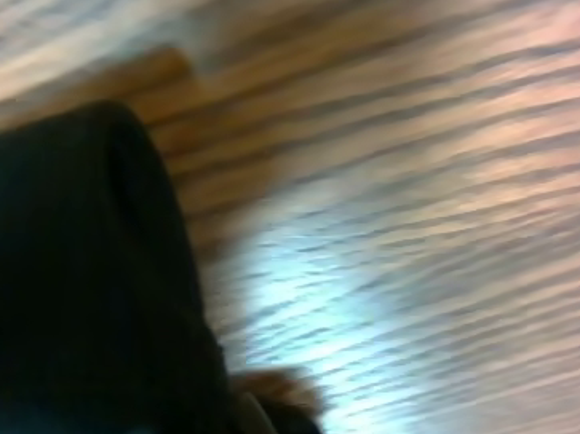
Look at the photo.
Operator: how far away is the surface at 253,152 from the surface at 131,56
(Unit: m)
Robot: around 0.031 m
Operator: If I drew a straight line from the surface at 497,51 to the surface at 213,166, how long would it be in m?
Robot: around 0.059 m
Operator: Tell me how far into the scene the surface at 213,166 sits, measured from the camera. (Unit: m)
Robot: around 0.110 m
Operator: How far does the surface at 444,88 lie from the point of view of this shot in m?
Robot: around 0.107 m
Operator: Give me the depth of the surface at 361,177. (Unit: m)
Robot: around 0.113 m
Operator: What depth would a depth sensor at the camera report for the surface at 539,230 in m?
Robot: around 0.121 m
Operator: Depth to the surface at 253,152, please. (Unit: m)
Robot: around 0.109 m
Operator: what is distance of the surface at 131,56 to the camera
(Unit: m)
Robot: around 0.099 m
